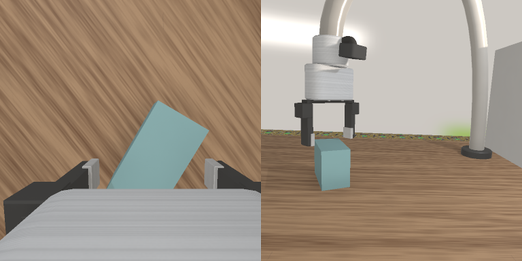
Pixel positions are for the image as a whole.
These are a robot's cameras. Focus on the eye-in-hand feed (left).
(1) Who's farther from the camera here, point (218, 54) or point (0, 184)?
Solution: Point (0, 184).
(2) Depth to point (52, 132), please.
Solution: 0.247 meters.
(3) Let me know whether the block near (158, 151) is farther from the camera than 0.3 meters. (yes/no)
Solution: No.
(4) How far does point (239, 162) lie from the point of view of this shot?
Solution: 0.232 meters.
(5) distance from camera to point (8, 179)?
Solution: 0.258 meters.
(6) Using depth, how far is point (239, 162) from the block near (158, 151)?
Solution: 0.138 meters.
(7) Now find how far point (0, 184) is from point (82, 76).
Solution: 0.179 meters.
